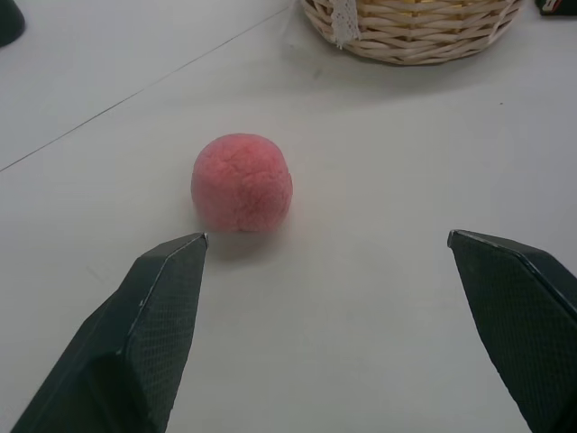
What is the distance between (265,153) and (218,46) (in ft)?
0.67

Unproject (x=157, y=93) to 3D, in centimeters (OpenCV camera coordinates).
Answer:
(-11.0, -10.5, 29.8)

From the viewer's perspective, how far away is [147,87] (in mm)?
303

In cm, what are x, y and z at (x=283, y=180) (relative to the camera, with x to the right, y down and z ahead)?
(-0.3, -1.9, 18.5)

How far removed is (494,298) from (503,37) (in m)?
0.32

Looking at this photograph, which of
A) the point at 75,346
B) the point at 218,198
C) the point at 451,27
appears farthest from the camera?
the point at 451,27

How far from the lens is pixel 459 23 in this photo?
0.843 feet

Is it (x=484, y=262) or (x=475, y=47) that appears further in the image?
(x=475, y=47)

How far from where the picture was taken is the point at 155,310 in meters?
0.07

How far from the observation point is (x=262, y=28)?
33.9 cm

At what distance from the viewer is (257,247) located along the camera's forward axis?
20.2cm

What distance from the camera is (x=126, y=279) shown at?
0.07m

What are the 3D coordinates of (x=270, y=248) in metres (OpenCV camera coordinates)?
(-0.010, 0.017, 0.202)

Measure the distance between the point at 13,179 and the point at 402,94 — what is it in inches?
11.66

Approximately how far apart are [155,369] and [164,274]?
0.02 m

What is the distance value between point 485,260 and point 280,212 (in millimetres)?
119

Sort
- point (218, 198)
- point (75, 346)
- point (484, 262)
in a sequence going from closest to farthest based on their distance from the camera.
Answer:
point (75, 346) < point (484, 262) < point (218, 198)

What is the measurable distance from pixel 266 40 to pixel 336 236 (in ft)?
0.73

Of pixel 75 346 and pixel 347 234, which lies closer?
pixel 75 346

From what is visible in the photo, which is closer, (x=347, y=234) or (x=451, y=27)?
(x=347, y=234)

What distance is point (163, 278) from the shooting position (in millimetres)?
70

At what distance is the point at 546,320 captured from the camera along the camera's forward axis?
0.06m

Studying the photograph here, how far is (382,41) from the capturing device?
283mm
